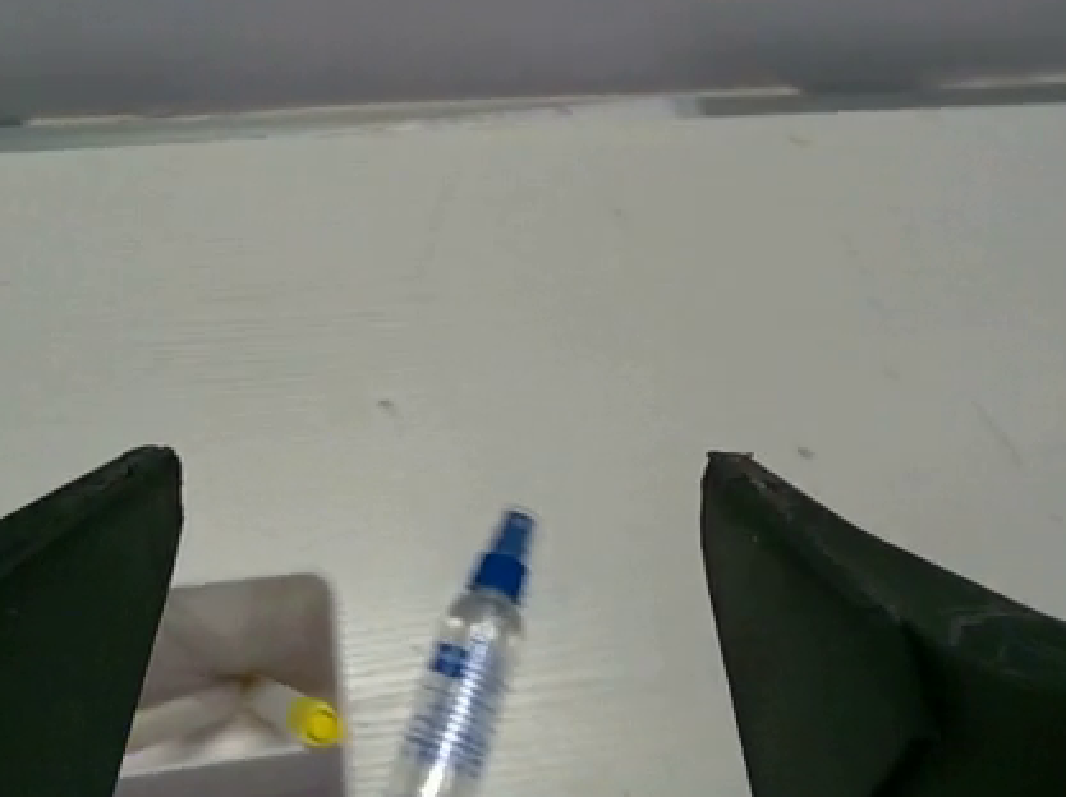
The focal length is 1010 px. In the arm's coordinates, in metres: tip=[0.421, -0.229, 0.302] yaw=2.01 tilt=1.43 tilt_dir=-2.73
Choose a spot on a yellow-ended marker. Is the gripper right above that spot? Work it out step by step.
Yellow-ended marker: pixel (305, 719)
Going straight down, the gripper lands at: (350, 776)
Error right in the image ~ -0.018 m
Error up in the image ~ 0.000 m
Image right, in the arm's axes = (cos(yaw), sin(yaw)) = (cos(2.01), sin(2.01)) = (-0.425, 0.905)
Image up, in the arm's axes = (-sin(yaw), cos(yaw)) = (-0.905, -0.425)
Move = error right * image right + error up * image up = -0.018 * (-0.425, 0.905) + 0.000 * (-0.905, -0.425) = (0.008, -0.016) m
Goal = tip + move = (0.421, -0.229) + (0.008, -0.016) = (0.429, -0.245) m
Distance to move = sqrt(0.008**2 + (-0.016)**2) = 0.018 m
Lined up (within 0.02 m)? 0.018 < 0.02, so yes
